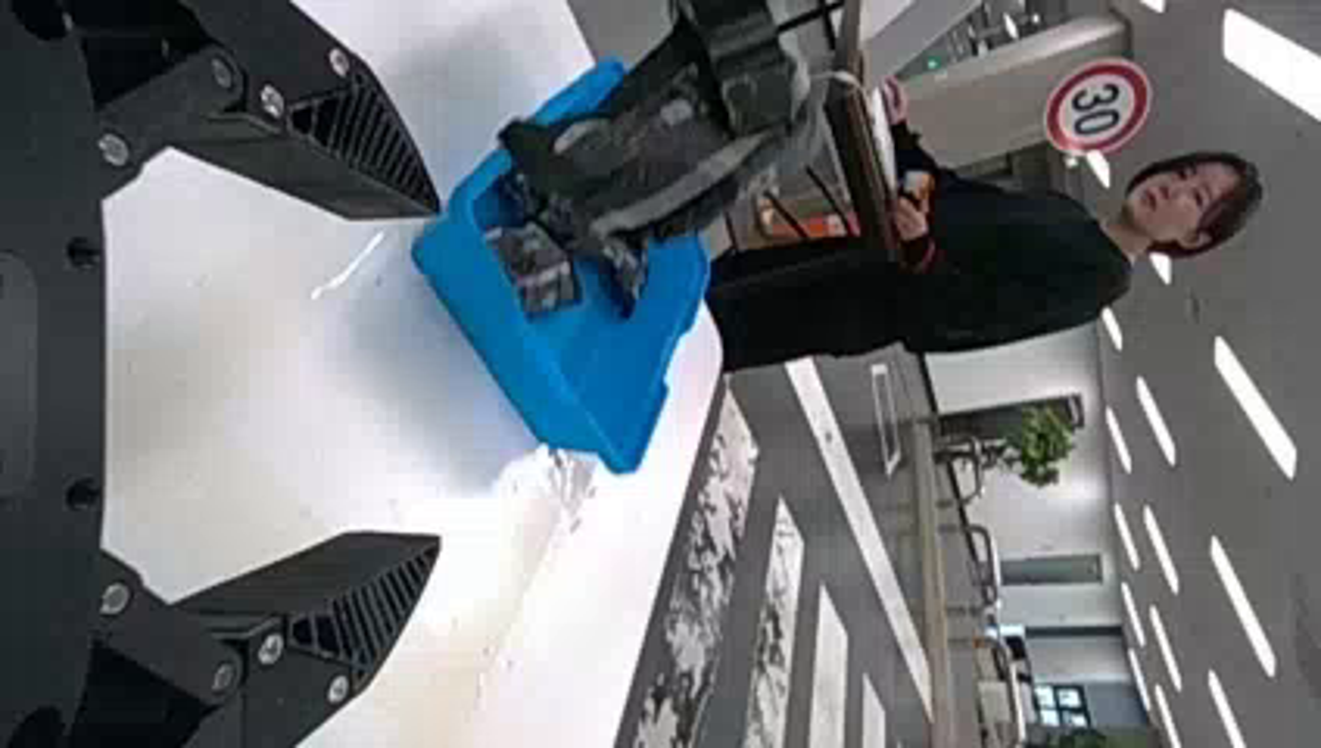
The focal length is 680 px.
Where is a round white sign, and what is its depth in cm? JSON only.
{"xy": [1101, 104], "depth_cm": 309.5}
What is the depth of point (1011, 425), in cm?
835.4
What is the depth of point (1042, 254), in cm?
140.4
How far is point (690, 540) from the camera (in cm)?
242.3
